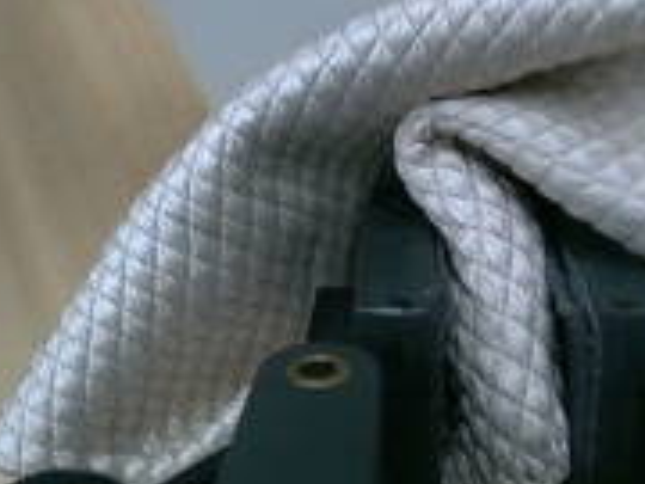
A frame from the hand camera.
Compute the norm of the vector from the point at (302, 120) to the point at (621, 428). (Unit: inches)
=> about 1.8 in
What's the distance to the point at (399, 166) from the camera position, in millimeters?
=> about 89 mm
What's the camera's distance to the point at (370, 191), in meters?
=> about 0.097 m
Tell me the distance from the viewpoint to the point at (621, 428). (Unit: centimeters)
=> about 7.5 cm
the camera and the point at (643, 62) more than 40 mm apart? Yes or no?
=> yes
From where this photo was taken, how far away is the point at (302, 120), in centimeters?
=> about 8.7 cm
